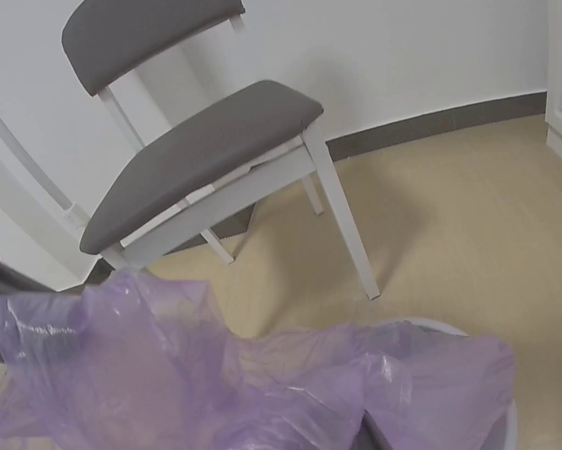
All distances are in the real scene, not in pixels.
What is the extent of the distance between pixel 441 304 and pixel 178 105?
35.79 inches

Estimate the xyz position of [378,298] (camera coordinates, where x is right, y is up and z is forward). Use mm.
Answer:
(214, -161, 592)

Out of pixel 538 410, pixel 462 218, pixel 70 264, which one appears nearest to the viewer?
pixel 538 410

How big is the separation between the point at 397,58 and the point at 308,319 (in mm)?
829

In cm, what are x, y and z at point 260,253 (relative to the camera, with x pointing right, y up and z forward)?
(-6.5, -8.8, 88.7)

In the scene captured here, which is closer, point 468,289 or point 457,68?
point 468,289

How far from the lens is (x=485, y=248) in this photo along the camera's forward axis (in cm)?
54.2

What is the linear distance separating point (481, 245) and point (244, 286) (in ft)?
2.098

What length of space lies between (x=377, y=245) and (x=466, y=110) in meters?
0.640

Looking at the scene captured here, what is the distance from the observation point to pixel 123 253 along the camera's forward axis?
391mm

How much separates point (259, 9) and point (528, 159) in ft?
3.061

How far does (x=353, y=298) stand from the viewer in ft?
2.042

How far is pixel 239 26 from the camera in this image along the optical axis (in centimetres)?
58.6

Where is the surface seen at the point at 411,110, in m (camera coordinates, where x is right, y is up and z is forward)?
(0.442, 0.415, 0.904)

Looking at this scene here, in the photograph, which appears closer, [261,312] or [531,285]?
[531,285]

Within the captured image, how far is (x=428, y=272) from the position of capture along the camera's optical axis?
0.576 m

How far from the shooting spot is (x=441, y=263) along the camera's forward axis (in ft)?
1.887

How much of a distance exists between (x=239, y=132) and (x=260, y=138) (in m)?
0.046

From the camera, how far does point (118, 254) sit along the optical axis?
0.385 m

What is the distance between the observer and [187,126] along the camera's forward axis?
55.3cm

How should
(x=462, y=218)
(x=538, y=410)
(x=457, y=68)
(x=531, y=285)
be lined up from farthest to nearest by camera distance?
(x=457, y=68) → (x=462, y=218) → (x=531, y=285) → (x=538, y=410)

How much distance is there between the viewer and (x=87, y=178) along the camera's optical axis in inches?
37.10

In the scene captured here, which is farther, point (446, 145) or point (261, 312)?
point (446, 145)
